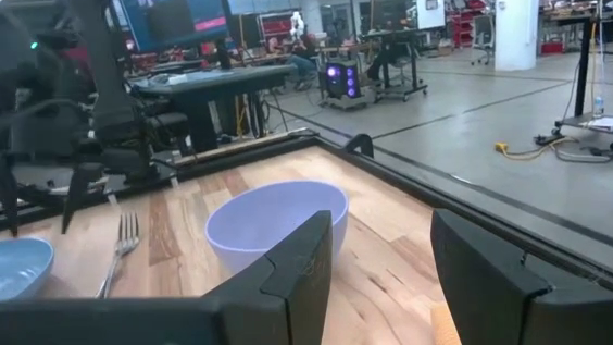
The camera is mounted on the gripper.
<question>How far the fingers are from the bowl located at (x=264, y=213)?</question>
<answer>Looks like 341 millimetres.</answer>
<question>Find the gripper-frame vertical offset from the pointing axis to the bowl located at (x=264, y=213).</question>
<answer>Shift 153 millimetres down.</answer>
